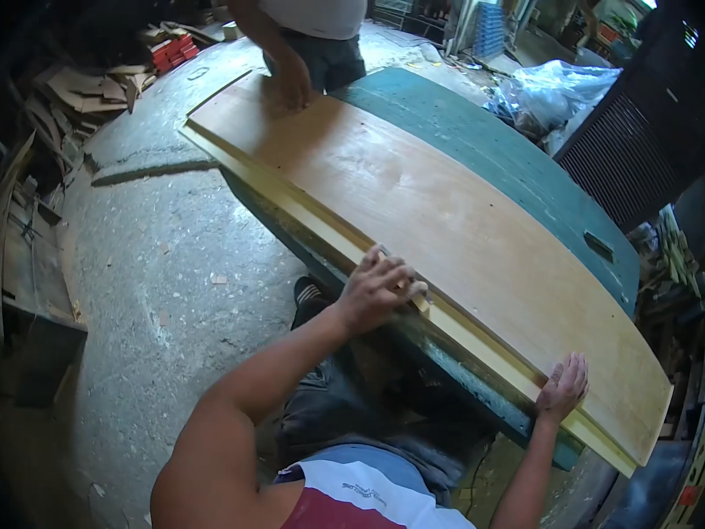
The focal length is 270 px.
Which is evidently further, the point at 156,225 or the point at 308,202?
the point at 156,225

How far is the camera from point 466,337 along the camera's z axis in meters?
0.46

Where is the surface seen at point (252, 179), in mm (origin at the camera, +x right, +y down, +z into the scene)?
(-241, -205, 600)

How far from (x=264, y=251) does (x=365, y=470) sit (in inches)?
44.95

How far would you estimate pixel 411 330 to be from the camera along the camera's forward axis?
499mm

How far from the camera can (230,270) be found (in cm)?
123.8

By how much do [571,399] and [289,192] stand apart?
74.5cm

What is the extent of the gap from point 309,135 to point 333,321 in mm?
453

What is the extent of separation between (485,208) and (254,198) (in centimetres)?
54.2

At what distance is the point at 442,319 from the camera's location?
18.63 inches

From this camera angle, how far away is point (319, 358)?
41.4cm

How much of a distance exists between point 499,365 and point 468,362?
63 millimetres

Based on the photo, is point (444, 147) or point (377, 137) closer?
point (377, 137)

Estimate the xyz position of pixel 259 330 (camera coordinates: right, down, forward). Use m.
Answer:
(-0.420, 0.293, 1.143)

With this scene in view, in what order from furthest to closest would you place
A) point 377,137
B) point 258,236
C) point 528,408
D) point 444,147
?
1. point 258,236
2. point 444,147
3. point 377,137
4. point 528,408

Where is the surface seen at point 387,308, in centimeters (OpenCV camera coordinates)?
(5.6, 7.0, 42.2)

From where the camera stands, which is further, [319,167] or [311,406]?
[319,167]

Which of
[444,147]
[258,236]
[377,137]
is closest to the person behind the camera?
[377,137]

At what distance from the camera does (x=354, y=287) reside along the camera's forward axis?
438 millimetres

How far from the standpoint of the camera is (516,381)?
422 mm

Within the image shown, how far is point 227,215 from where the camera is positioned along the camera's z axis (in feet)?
4.44

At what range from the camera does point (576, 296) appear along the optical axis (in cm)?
46.6

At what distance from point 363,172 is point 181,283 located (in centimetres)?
115.9
